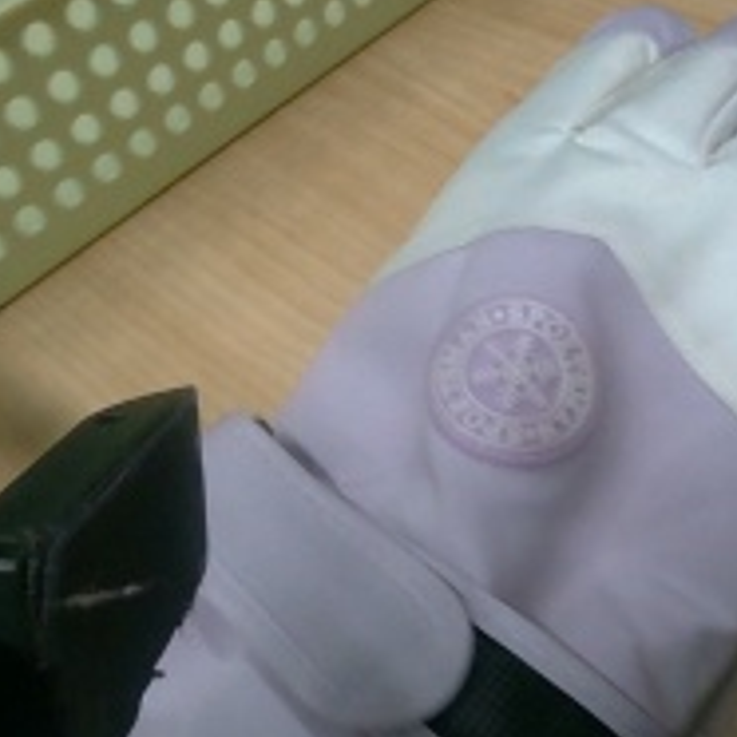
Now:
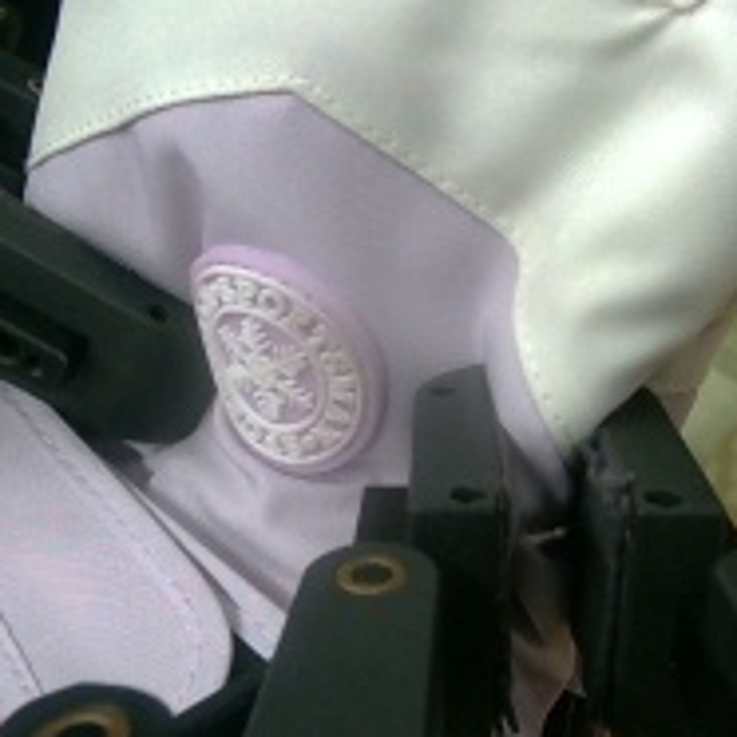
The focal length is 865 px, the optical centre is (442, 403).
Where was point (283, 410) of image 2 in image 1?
moved
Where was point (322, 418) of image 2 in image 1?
moved
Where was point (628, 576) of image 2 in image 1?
on the gripper
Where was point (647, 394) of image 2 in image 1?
on the gripper
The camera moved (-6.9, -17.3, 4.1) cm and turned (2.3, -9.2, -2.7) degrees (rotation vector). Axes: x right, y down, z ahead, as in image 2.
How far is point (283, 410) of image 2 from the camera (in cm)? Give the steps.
Match in image 1: it moved, so can't triangulate
Depth ≈ 9.7 cm
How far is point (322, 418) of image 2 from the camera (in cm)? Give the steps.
Match in image 1: it moved, so can't triangulate
Depth ≈ 9.6 cm
